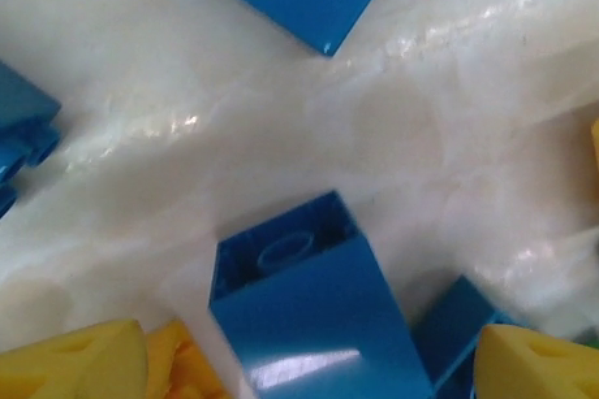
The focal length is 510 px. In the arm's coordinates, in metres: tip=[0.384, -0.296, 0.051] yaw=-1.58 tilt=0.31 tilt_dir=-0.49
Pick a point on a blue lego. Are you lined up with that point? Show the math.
Blue lego: at (309, 333)
Spot straight below the gripper: (309, 344)
Offset right in the picture ~ 0.000 m
Offset up in the picture ~ 0.002 m
Picture right, in the arm's axes = (cos(yaw), sin(yaw)) = (cos(-1.58), sin(-1.58)) = (-0.009, -1.000)
Picture up, in the arm's axes = (-sin(yaw), cos(yaw)) = (1.000, -0.009)
Move = offset right * picture right + offset up * picture up = 0.000 * (-0.009, -1.000) + 0.002 * (1.000, -0.009) = (0.002, 0.000) m
Target = tip + move = (0.384, -0.296) + (0.002, 0.000) = (0.386, -0.296) m
Distance to move = sqrt(0.002**2 + 0.000**2) = 0.002 m
Lined up (within 0.02 m)? 0.002 < 0.02, so yes
